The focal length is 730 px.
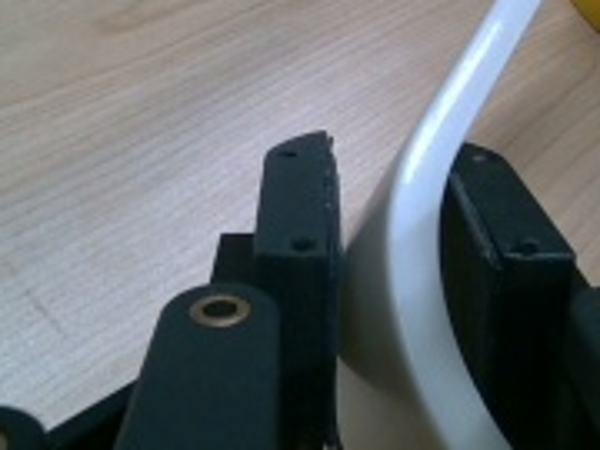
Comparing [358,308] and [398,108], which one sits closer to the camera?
[358,308]

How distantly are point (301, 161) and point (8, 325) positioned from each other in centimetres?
9.4

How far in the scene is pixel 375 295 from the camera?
8.2cm

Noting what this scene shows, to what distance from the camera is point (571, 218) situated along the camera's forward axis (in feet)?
0.726

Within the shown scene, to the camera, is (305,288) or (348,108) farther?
(348,108)

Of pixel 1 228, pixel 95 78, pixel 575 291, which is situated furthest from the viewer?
pixel 95 78

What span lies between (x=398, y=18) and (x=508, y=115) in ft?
0.159

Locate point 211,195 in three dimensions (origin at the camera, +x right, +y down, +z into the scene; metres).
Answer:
(-0.023, -0.008, 0.188)

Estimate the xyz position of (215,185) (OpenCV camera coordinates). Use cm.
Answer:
(-2.2, -1.1, 19.0)

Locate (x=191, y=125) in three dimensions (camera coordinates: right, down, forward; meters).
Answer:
(-0.029, -0.027, 0.195)

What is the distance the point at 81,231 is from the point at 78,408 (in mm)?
41

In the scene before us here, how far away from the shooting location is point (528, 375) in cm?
8.1

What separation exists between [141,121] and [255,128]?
31 mm

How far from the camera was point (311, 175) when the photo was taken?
9.4cm

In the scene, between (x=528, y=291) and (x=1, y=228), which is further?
(x=1, y=228)

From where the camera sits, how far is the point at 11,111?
181 millimetres

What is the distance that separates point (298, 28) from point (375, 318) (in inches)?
6.17

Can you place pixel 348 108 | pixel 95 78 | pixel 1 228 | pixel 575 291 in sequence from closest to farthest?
pixel 575 291
pixel 1 228
pixel 95 78
pixel 348 108

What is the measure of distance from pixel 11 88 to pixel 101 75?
0.076 feet

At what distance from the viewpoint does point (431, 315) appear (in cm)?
7.9

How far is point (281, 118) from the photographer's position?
0.673 ft

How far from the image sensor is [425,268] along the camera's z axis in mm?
82

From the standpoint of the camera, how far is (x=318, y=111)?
0.210 m
